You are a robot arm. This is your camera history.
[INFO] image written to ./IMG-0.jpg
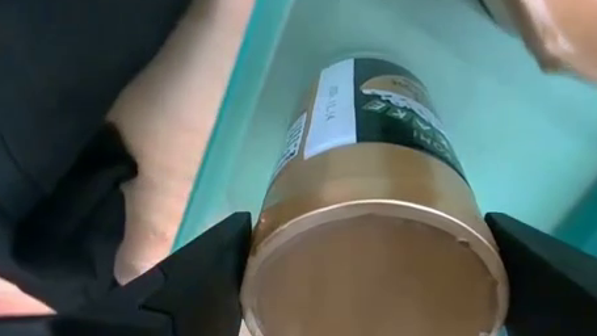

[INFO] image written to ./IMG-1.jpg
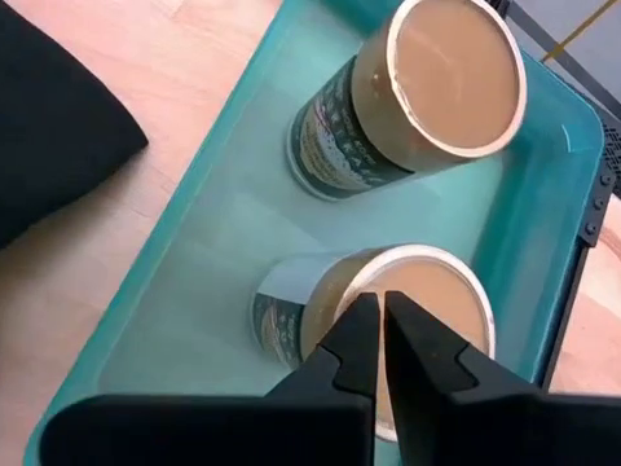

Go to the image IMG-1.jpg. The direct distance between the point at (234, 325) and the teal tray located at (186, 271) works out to 1.4 in.
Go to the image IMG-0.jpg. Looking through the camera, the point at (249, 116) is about 7.8 in away.
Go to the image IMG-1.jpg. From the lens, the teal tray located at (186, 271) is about 8.1 in away.
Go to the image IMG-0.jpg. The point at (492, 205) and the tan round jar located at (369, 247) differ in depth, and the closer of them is the tan round jar located at (369, 247).
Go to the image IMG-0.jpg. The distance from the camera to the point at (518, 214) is 8.4 in.
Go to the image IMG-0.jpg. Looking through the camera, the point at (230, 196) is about 8.7 in away.
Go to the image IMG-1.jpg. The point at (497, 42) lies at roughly 5.4 in from the camera.
